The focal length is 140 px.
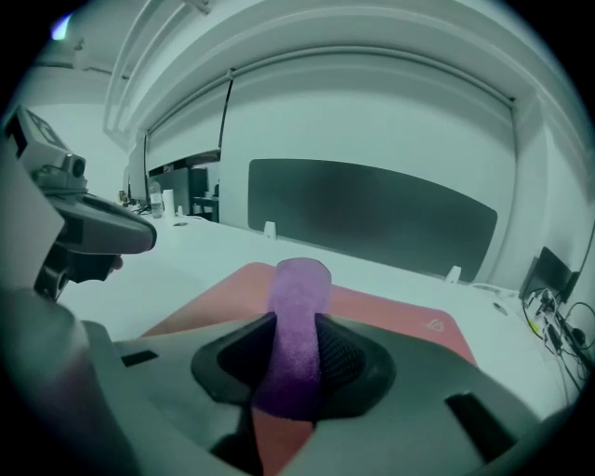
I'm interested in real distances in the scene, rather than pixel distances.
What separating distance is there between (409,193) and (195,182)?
209.9 centimetres

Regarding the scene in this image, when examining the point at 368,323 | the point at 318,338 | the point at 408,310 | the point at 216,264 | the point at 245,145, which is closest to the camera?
the point at 318,338

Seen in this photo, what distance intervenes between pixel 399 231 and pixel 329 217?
19.2 centimetres

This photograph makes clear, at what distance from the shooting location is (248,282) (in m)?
0.243

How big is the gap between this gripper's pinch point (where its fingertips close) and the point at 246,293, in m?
0.137

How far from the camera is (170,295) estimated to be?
0.573 ft

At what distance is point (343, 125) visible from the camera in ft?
1.657

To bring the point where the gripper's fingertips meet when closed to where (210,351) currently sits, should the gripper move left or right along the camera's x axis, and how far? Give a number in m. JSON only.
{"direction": "left", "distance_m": 0.030}

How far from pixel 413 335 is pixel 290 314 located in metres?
0.205

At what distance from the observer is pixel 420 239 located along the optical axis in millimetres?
308

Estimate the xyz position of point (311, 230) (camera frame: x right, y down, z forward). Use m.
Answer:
(0.040, -0.038, 0.410)

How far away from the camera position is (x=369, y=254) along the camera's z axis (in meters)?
0.373

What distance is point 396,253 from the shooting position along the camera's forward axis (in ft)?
1.130

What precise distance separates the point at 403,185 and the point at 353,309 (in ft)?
1.022

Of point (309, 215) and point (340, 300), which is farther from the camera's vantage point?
point (309, 215)

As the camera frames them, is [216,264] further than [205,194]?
No

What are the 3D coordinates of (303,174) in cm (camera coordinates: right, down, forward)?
(1.5, -19.0, 36.4)

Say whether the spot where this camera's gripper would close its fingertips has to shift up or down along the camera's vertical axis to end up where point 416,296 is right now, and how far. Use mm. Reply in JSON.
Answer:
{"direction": "down", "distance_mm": 62}

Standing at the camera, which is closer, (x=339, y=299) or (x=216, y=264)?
(x=339, y=299)

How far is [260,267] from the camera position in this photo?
294mm

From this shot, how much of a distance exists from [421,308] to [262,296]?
0.983ft

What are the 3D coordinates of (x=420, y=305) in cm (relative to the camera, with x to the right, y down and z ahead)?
(24.6, 12.5, 21.6)

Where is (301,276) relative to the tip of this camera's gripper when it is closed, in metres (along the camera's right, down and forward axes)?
(0.010, -0.022, 0.022)

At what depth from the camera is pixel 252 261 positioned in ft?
1.041

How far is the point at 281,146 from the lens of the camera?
24.76 inches

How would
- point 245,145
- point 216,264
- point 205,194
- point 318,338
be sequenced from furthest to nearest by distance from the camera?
1. point 205,194
2. point 245,145
3. point 216,264
4. point 318,338

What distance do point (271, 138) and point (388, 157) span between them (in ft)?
1.887
